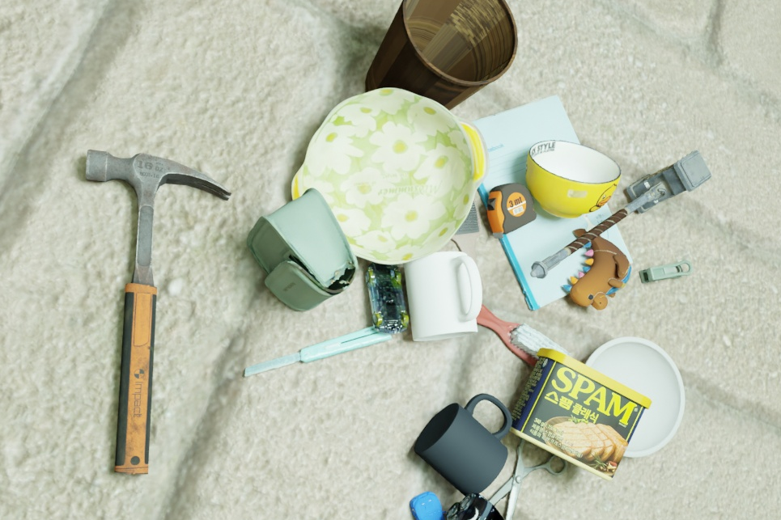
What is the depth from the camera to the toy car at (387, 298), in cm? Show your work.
Edge pixels: (380, 264), (392, 333)
Real span parallel to the image plane ≈ 8.0 cm
Span in the image = √((392 − 380)² + (333 − 264)²) = 70 px
Focal length ≈ 740 px
Depth = focal length × real span ÷ span in the image = 740 × 8.0 ÷ 70 = 84.6 cm
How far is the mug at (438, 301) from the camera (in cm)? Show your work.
Edge pixels: (444, 251), (444, 339)
Real span parallel to the image plane ≈ 9.9 cm
Span in the image = 339 − 251 = 88 px
Depth = focal length × real span ÷ span in the image = 740 × 9.9 ÷ 88 = 83.2 cm
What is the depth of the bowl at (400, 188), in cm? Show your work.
Edge pixels: (451, 113), (353, 254)
Real span parallel to the image plane ≈ 19.2 cm
Span in the image = √((451 − 353)² + (254 − 113)²) = 172 px
Depth = focal length × real span ÷ span in the image = 740 × 19.2 ÷ 172 = 82.6 cm
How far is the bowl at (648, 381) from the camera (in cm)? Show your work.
Edge pixels: (616, 338), (662, 448)
Real span parallel to the image plane ≈ 15.2 cm
Span in the image = √((662 − 616)² + (448 − 338)²) = 119 px
Depth = focal length × real span ÷ span in the image = 740 × 15.2 ÷ 119 = 94.5 cm
